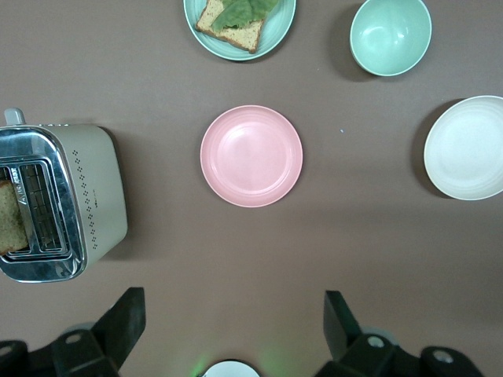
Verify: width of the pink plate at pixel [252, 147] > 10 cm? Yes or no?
Yes
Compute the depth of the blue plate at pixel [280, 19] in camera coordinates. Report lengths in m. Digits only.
0.549
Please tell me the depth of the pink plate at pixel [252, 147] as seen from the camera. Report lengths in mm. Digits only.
608
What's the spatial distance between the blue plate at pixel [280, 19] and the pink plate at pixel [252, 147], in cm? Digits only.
23.8
